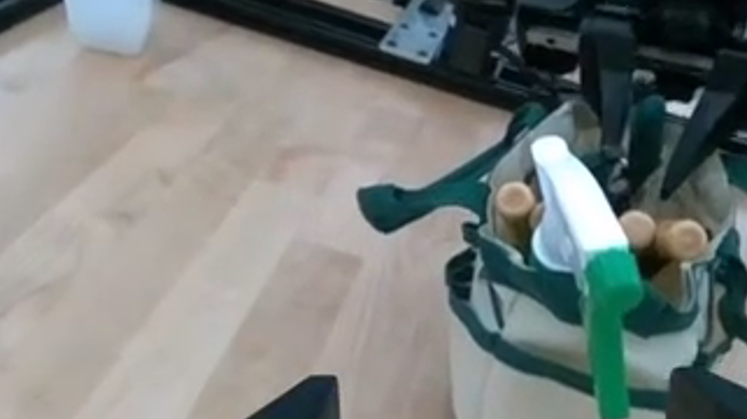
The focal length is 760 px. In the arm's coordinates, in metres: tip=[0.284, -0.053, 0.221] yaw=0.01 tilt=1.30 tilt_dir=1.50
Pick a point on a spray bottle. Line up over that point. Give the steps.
Spray bottle: pixel (592, 259)
Spot straight below the gripper: below the picture
Error right in the picture ≈ 0.054 m
Error up in the picture ≈ 0.109 m
Picture right, in the arm's axes = (cos(yaw), sin(yaw)) = (cos(0.01), sin(0.01)) = (1.000, 0.010)
Picture up, in the arm's axes = (-sin(yaw), cos(yaw)) = (-0.010, 1.000)
Move = error right * picture right + error up * picture up = 0.054 * (1.000, 0.010) + 0.109 * (-0.010, 1.000) = (0.053, 0.110) m
New position = tip + move = (0.284, -0.053) + (0.053, 0.110) = (0.337, 0.057) m
Distance to move = sqrt(0.053^2 + 0.110^2) = 0.122 m
Lined up to begin with (within 0.02 m)? 0.122 >= 0.02, so no
